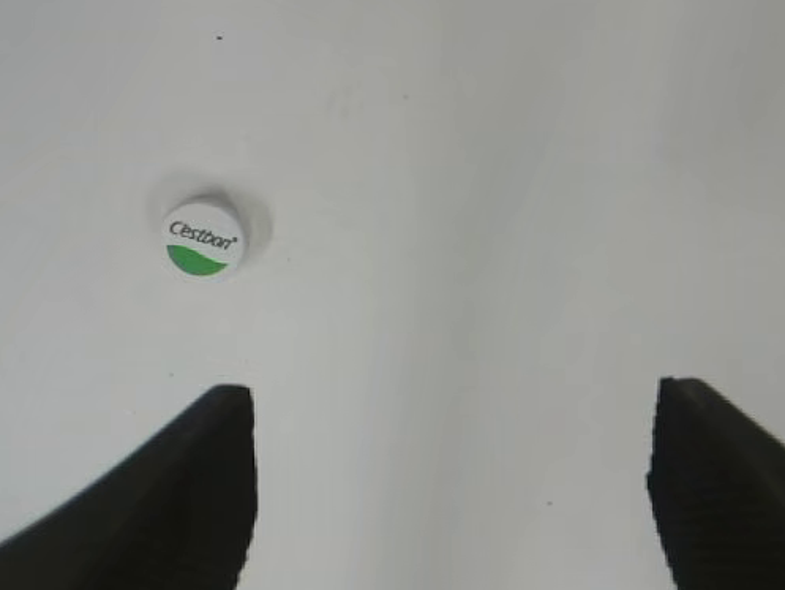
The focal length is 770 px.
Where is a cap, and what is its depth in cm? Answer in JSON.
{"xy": [204, 239], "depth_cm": 28.9}
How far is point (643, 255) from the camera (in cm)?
33.6
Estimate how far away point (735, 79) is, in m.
0.33
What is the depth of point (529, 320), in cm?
33.1
